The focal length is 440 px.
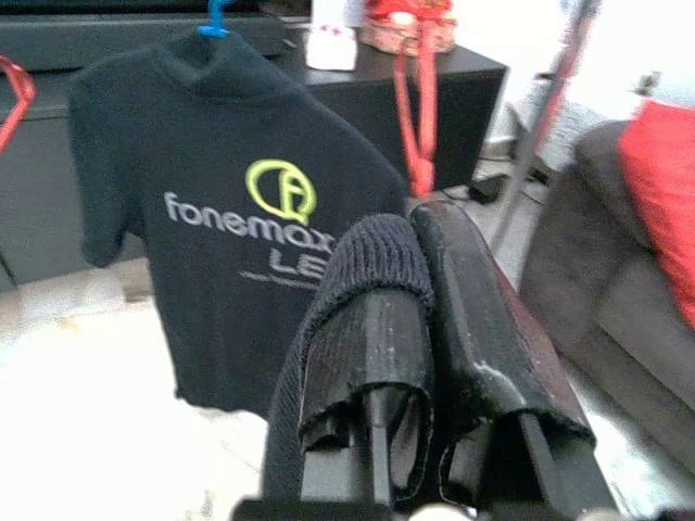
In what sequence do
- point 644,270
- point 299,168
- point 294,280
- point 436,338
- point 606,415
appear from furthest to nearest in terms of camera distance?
point 606,415 > point 644,270 > point 294,280 > point 299,168 > point 436,338

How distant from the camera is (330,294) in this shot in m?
0.064

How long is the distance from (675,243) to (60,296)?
1335mm

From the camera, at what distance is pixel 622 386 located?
2.906 feet

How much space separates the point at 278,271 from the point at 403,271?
43.1 cm

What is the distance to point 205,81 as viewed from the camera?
0.370m

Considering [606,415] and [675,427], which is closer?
[675,427]

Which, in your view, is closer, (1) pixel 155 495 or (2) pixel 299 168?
(2) pixel 299 168

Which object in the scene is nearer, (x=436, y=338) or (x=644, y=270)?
(x=436, y=338)

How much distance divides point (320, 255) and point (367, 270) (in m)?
0.388

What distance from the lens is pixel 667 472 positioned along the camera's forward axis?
0.897 metres

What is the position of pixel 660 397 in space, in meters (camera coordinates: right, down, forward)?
(0.582, 0.271, 0.826)

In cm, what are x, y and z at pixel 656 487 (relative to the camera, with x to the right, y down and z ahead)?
(60.5, 46.3, 87.4)

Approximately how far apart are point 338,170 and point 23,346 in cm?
100.5

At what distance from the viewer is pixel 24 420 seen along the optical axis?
2.893 feet

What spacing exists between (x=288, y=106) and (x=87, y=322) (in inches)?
37.77

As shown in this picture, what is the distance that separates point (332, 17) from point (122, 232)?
0.652 meters

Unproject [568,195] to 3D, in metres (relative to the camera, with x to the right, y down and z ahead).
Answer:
(0.444, -0.116, 0.894)

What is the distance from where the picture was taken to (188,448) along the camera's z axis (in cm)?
86.0

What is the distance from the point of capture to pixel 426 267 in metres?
0.069

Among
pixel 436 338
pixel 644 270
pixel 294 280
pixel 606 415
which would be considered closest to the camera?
pixel 436 338

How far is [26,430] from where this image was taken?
86.9 centimetres

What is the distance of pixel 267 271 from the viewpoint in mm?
493
